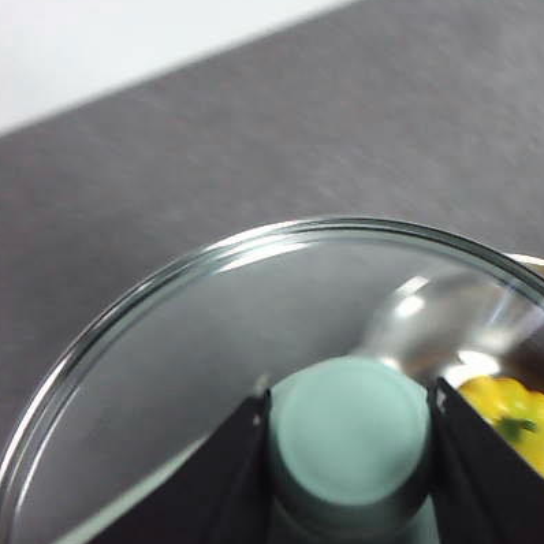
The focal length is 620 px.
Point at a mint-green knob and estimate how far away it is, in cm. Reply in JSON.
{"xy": [350, 435], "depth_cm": 10.7}
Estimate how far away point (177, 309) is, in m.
0.166
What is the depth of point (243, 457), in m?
0.094
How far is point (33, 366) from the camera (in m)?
0.419
